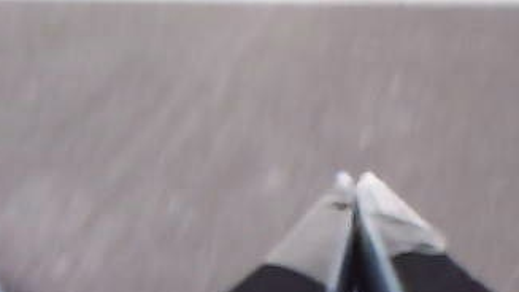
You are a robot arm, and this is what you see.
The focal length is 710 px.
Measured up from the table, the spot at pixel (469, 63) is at 0 millimeters.
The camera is 341 millimeters above the table.
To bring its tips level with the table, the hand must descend 254 millimeters.
